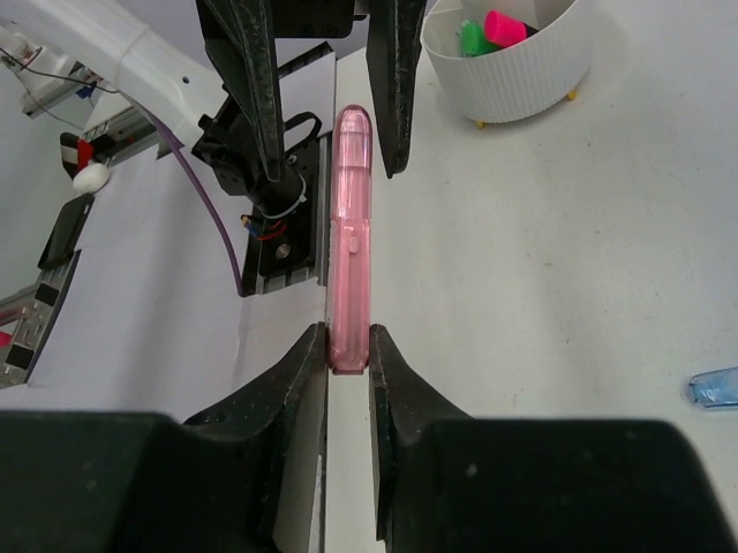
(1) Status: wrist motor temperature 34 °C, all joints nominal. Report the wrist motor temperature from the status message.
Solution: 34 °C
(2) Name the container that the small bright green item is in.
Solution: A white ribbed bowl
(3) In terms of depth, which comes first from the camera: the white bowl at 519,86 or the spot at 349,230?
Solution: The spot at 349,230.
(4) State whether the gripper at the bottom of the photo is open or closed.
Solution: Closed on an object
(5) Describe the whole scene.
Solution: A black gripper in the foreground holds a slim, translucent pink object upright, with another pair of black gripper fingers around its far end. Behind it is a pale tabletop with a white ribbed container of colourful items and a light blue item at the right edge. On the left are a white robot arm, cables and metal rails.
